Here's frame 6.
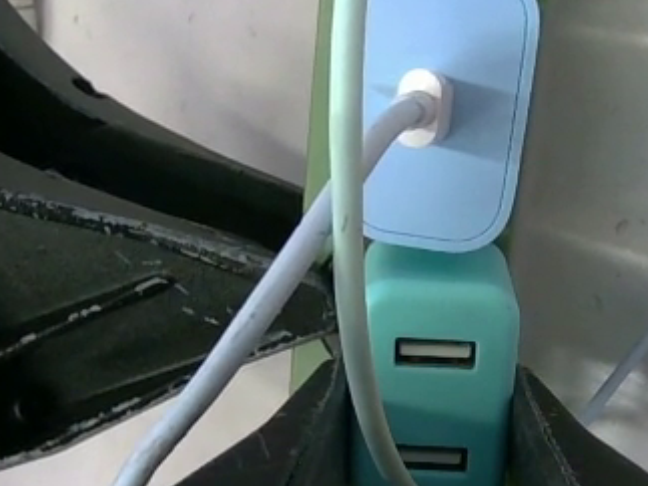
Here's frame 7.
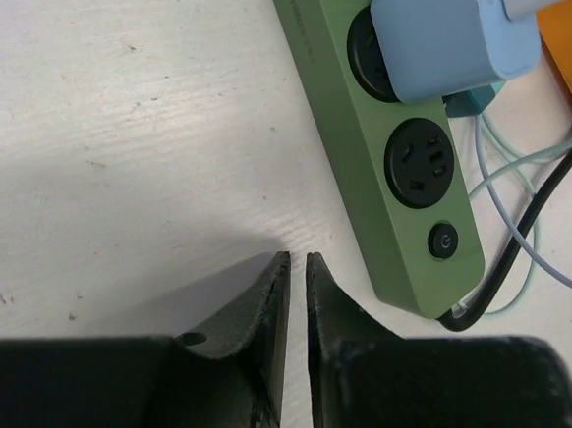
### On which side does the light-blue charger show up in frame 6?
right

